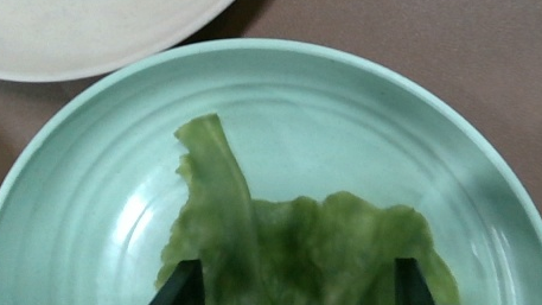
The mint plate at x=362, y=106 lies roughly 6.4 centimeters from the fingertips.
Your fingertips get to the green lettuce at x=303, y=261 if you move the hand 0.2 centimeters right, 0.5 centimeters up and 0.0 centimeters forward.
